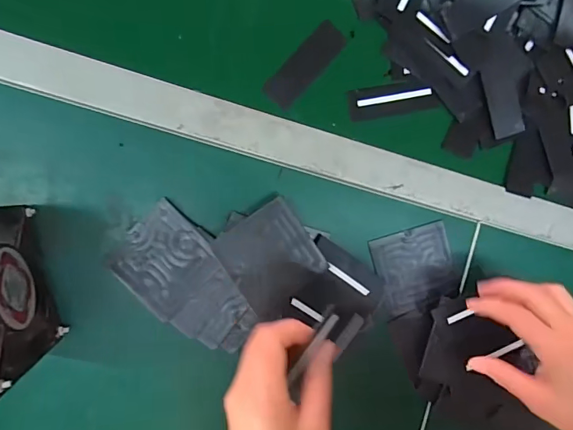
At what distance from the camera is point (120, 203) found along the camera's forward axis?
374mm

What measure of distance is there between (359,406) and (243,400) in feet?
1.042

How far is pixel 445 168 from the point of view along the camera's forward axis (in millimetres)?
431

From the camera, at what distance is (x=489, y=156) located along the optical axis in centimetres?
43.2

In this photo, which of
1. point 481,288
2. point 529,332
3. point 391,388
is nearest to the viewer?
point 529,332

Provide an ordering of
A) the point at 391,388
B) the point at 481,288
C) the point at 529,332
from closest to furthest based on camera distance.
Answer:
the point at 529,332 < the point at 481,288 < the point at 391,388

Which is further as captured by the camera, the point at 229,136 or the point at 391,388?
the point at 391,388

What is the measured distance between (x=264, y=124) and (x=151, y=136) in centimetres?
10.1

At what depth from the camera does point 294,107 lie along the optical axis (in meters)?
0.403

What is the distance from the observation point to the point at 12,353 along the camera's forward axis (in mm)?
340

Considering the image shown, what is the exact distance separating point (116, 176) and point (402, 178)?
0.265 meters

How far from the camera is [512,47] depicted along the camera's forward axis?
1.359 feet

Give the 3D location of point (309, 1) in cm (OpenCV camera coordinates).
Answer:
(2.2, -20.3, 40.3)

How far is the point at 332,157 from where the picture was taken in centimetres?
40.3

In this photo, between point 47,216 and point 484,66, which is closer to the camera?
point 47,216

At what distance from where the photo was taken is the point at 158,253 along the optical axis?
1.234ft

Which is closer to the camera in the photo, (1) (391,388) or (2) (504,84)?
(2) (504,84)

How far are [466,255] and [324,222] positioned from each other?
0.154 meters

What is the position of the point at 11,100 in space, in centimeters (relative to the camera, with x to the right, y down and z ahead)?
(-23.0, -9.6, 35.6)

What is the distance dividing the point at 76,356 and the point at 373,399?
352 mm

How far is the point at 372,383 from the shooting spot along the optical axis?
1.770ft

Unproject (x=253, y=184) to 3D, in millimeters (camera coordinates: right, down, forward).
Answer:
(-31, -28, 395)

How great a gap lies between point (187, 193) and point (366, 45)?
223 mm
